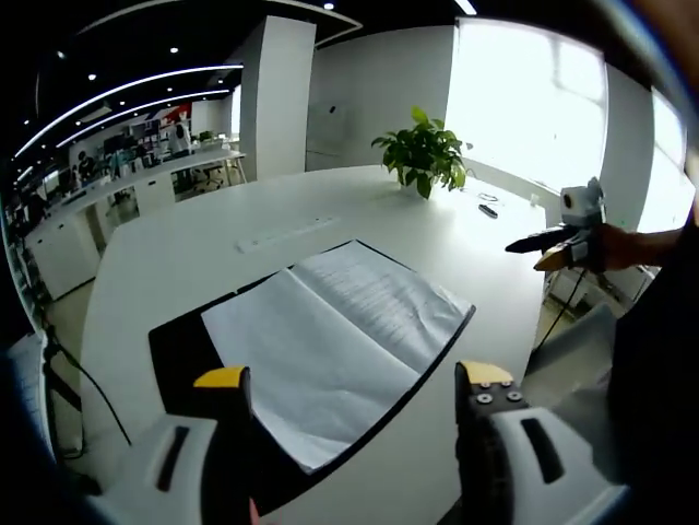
**Depth-wise, how much farther is the spot at pixel (x=350, y=146) than the spot at pixel (x=369, y=398)? No need to be exact.**
2734 millimeters

**Please tell me the depth of the spot at pixel (x=520, y=205) as seen from the camera. No need to be exact.**
1175 millimeters

**How far is the spot at pixel (x=288, y=385) away from the spot at pixel (x=520, y=205)? No need to be exact.**
1584 millimeters

**Estimate how far from the lens the spot at pixel (x=204, y=179) is. No need to be exact.**
3367 millimeters

**The spot at pixel (x=204, y=179) from the spot at pixel (x=513, y=198), distance? No need to be exact.**
4478 millimeters

**what is distance of the spot at pixel (x=352, y=200) to the camera
No need to be exact.**
800 millimeters

